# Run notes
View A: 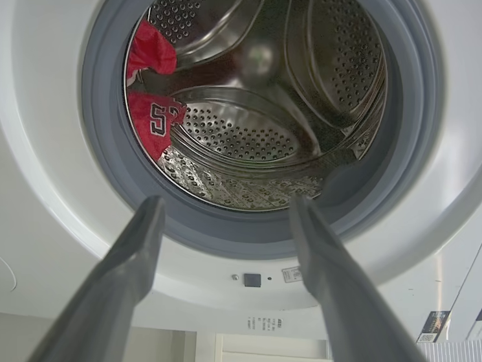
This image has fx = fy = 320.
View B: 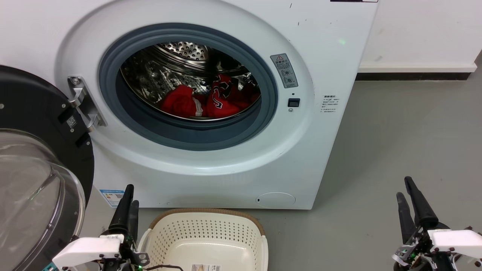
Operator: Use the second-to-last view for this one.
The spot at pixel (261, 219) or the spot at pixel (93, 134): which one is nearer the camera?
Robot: spot at pixel (93, 134)
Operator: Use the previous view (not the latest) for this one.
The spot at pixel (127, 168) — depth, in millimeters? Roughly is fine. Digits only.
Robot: 357
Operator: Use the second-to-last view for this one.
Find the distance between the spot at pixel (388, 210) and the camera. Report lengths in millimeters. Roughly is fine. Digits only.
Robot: 348
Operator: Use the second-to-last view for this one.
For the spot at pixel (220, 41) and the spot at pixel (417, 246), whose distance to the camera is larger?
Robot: spot at pixel (220, 41)
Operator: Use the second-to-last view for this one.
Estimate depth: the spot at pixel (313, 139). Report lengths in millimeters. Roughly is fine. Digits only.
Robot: 713
